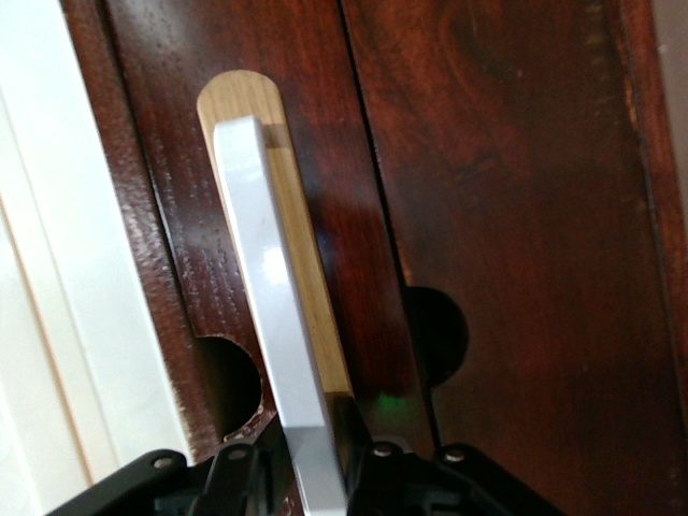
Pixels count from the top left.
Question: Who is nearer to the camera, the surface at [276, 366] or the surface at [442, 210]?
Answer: the surface at [276, 366]

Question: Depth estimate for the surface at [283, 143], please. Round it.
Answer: 14 centimeters

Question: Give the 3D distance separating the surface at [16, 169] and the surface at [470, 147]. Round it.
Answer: 16 centimeters

